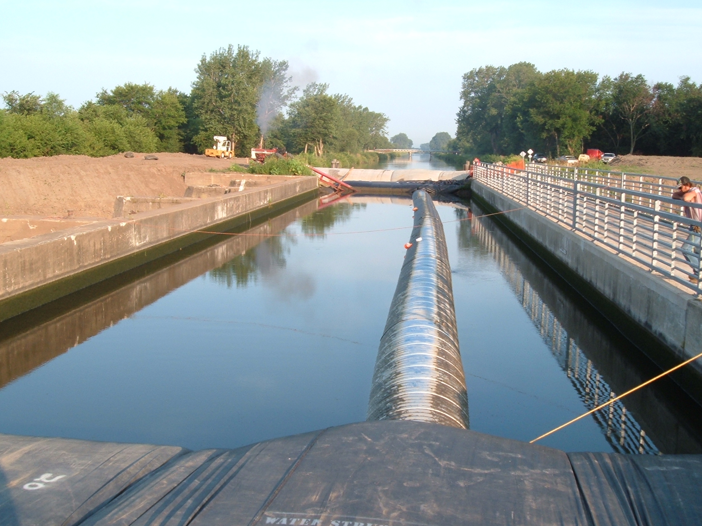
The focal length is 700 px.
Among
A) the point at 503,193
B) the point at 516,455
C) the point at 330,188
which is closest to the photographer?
the point at 516,455

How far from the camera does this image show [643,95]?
62.4 meters

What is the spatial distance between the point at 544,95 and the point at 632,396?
63208mm

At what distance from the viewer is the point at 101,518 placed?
3.32 metres

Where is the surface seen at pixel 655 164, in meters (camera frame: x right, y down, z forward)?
(19.63, -6.32, 44.68)

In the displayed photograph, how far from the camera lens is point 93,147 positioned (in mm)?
45873

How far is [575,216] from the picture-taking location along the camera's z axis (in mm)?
14215

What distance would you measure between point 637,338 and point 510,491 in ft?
20.2

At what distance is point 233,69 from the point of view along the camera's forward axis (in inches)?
2307

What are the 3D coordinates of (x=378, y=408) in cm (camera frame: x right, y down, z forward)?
(20, 108, 514)

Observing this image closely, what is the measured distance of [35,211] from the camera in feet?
83.5

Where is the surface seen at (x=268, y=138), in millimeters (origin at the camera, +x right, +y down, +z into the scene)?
(-8369, -12603, 70794)

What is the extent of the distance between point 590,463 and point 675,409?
3.76 m

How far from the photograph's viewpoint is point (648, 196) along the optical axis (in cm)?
971

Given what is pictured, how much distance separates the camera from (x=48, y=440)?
4597 millimetres

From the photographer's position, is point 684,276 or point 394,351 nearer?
point 394,351

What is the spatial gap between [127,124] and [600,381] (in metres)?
51.2

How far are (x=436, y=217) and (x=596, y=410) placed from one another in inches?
428

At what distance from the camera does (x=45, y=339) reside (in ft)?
30.9

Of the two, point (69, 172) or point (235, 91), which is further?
point (235, 91)

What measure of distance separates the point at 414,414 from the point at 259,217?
2007 cm

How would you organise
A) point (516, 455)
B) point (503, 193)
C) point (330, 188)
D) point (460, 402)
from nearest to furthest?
point (516, 455) < point (460, 402) < point (503, 193) < point (330, 188)
